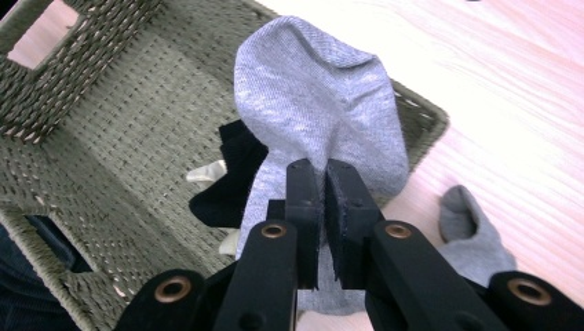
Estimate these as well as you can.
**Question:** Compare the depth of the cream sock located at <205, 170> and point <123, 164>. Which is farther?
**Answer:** Point <123, 164>.

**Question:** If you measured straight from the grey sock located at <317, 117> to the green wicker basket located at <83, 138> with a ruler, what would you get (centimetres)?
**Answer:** 36.9 centimeters.

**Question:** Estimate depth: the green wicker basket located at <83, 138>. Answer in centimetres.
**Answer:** 37.2 centimeters.

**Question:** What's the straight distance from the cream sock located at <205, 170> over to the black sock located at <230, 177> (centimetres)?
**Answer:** 2.4 centimeters.

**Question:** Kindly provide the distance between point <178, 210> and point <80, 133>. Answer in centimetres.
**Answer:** 17.4 centimeters.

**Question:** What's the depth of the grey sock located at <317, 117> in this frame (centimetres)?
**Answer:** 12.2 centimeters.

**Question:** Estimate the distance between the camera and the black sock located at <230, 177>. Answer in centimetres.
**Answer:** 26.3 centimeters.

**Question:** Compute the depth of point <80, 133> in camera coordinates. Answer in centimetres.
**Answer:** 37.5 centimeters.

